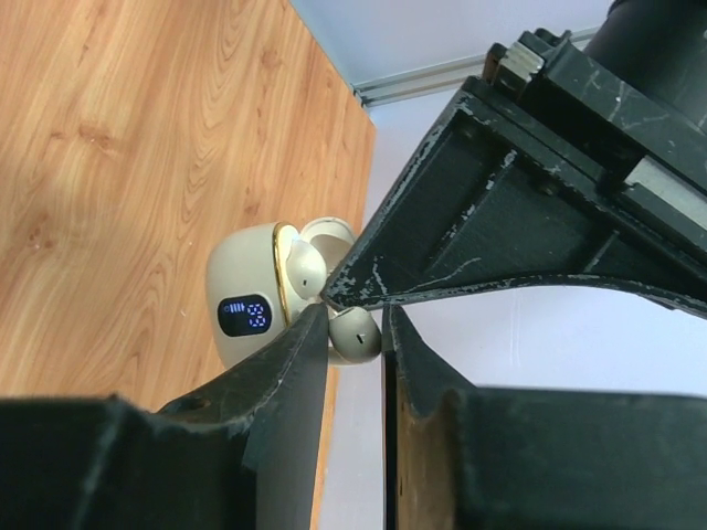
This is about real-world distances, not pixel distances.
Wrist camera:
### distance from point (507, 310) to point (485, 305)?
29 millimeters

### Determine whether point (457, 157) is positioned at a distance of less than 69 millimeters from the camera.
no

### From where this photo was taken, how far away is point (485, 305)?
616 millimeters

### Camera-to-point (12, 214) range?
313 millimeters

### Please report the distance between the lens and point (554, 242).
143 millimeters

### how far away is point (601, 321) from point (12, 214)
573 millimeters

